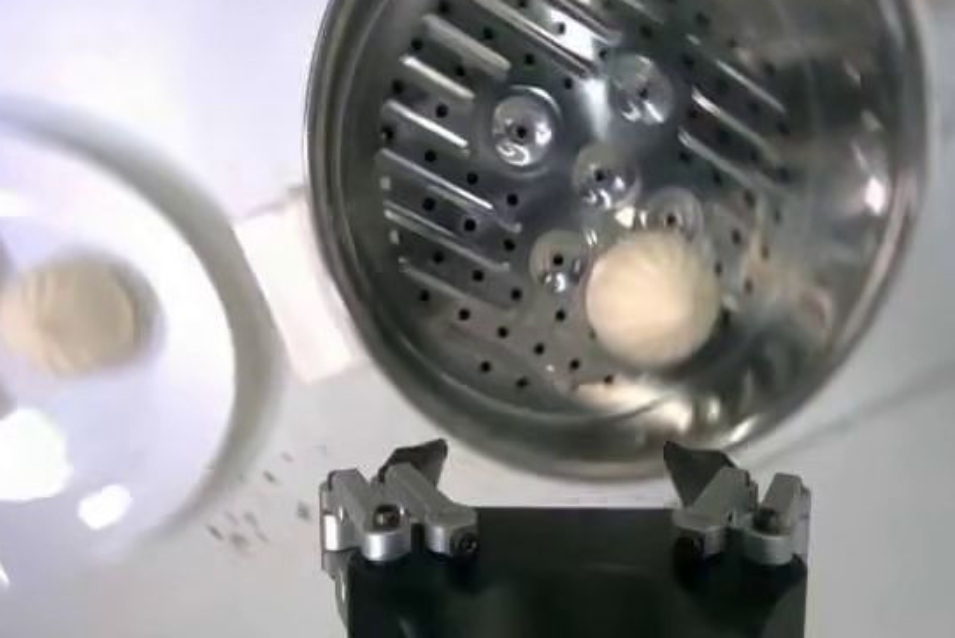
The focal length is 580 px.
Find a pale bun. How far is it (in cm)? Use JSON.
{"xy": [653, 296], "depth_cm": 30.5}
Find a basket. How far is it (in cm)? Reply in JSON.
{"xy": [473, 185], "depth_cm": 31.2}
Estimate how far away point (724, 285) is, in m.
0.357
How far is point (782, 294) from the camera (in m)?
0.356
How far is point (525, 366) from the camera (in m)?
0.341
